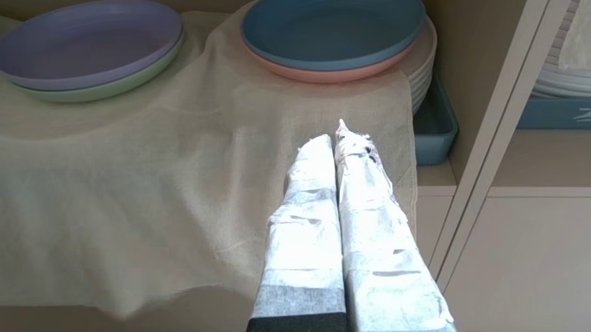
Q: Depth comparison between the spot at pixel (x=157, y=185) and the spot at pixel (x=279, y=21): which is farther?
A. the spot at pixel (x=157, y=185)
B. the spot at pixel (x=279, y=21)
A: B
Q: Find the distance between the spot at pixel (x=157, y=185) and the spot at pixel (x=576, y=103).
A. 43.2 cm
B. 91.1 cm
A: A
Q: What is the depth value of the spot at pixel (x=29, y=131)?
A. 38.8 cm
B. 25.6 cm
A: A
